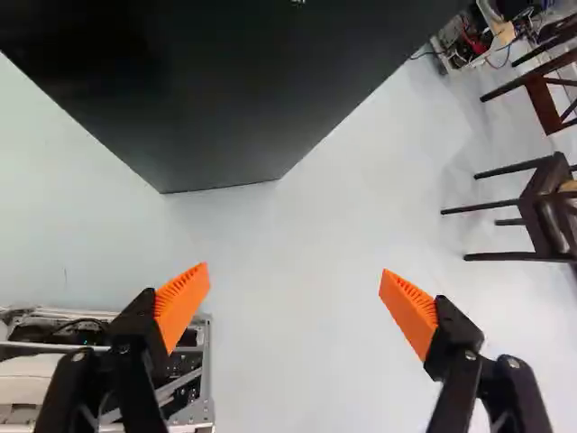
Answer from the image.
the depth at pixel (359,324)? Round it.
Depth: 1.04 m.
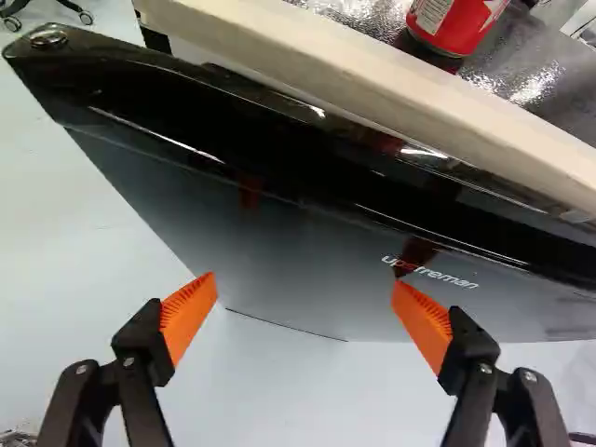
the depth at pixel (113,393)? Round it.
Depth: 0.10 m.
